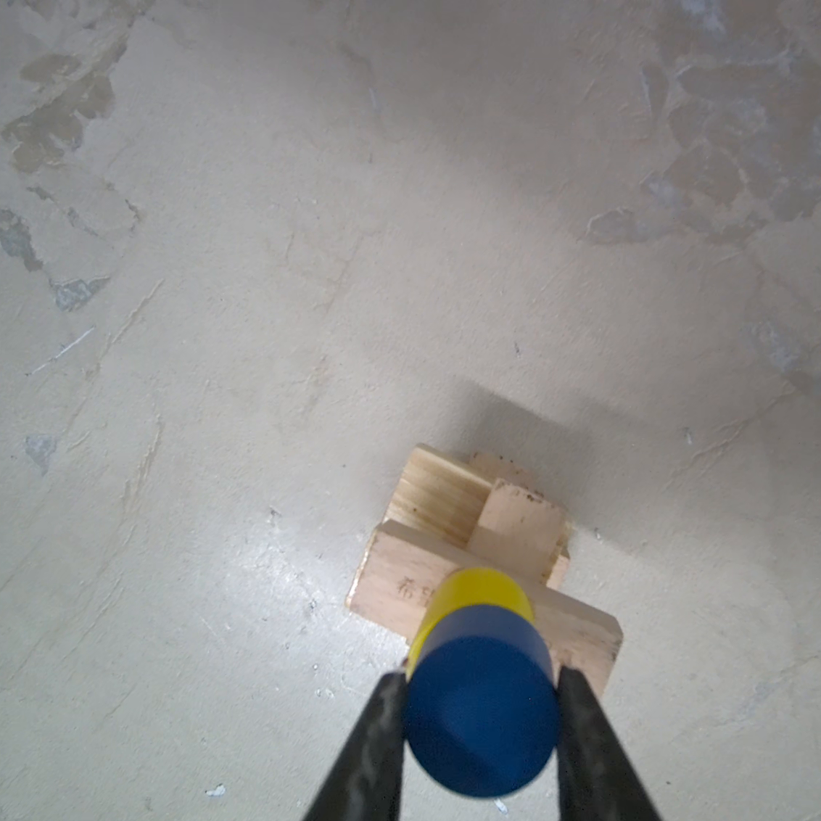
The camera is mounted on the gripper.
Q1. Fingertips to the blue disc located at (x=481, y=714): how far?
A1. 0.3 centimeters

